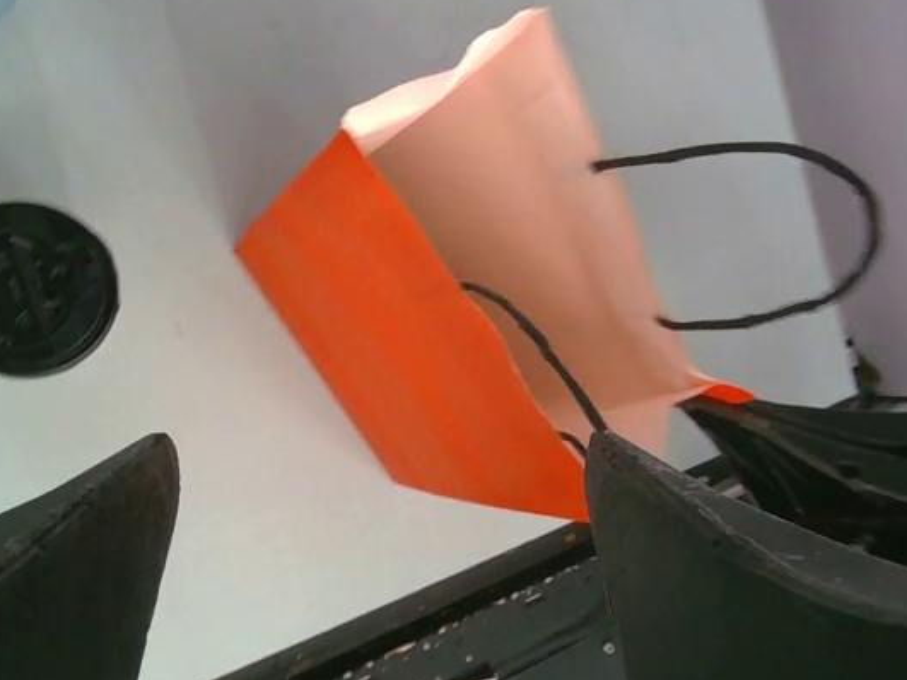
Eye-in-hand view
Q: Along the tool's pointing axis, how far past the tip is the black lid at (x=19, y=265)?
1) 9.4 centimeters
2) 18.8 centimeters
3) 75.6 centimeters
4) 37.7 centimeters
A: 2
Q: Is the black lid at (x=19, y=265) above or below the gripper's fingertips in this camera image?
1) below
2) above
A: 2
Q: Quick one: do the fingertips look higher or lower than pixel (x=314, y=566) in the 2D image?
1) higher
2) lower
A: 1
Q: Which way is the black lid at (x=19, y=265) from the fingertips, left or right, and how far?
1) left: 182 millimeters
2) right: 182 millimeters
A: 1
